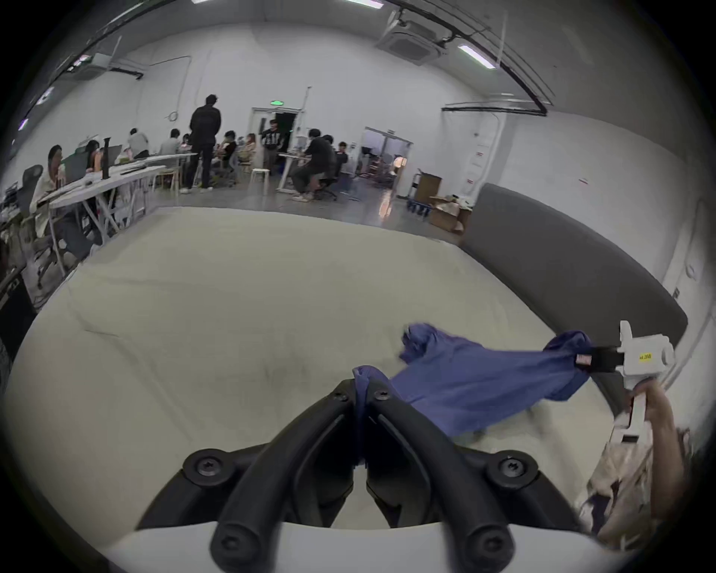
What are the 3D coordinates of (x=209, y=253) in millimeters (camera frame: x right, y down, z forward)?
(-485, -111, 580)

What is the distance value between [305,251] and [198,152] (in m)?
4.203

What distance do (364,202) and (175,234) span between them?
461.1 cm

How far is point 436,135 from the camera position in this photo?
5.837 m

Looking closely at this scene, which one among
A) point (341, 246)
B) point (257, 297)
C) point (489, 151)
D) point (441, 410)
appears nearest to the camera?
point (441, 410)

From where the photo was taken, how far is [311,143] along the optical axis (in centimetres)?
297.1

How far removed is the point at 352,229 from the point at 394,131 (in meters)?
6.630

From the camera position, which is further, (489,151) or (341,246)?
(489,151)

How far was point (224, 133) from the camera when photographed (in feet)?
14.149

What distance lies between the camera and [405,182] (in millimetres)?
6760

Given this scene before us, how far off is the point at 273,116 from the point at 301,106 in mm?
848

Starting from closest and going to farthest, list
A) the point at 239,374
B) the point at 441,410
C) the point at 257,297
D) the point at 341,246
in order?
the point at 441,410, the point at 239,374, the point at 257,297, the point at 341,246

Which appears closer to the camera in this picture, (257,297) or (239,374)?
(239,374)

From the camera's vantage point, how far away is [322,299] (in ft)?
1.770

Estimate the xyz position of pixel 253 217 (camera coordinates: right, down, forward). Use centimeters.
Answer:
(-51.8, -34.4, 93.2)

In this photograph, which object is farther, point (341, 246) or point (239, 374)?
point (341, 246)

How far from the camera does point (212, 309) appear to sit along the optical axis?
1.318ft

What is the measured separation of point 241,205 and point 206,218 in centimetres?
222.5

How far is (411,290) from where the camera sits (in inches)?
27.29

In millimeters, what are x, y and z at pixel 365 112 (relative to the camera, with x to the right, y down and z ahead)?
(220, -5344, 5062)

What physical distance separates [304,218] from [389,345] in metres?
0.861

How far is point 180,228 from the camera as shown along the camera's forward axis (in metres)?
0.671

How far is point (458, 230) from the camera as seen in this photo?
4.408m
